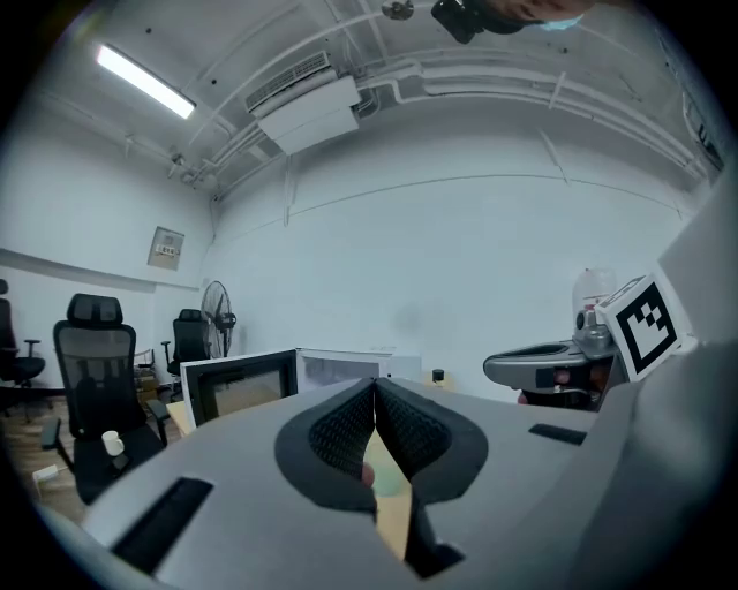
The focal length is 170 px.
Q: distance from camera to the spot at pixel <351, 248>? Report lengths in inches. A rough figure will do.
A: The spot at pixel <351, 248> sits about 53 in away.
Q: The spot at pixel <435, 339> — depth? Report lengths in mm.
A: About 1068 mm.
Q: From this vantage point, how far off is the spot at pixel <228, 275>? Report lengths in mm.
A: 1858 mm.
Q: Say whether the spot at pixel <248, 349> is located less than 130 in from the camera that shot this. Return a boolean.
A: true
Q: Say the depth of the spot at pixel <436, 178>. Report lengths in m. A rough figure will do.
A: It's roughly 1.20 m from the lens.
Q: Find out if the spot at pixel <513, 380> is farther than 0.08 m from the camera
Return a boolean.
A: true
